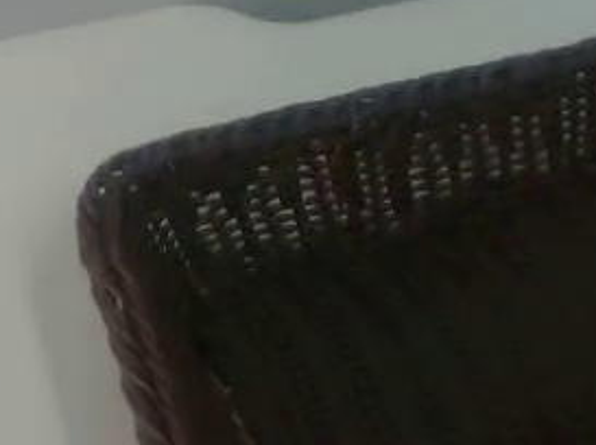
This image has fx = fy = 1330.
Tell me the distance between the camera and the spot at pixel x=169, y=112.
637 millimetres

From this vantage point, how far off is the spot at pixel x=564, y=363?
526 millimetres

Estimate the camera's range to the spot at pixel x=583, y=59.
561 millimetres

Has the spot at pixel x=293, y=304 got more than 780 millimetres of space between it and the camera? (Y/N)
N

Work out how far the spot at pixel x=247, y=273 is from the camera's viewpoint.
555 millimetres

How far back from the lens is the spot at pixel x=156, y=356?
464 millimetres

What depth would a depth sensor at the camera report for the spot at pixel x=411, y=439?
505 millimetres

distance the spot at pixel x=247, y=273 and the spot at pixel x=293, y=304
24 millimetres

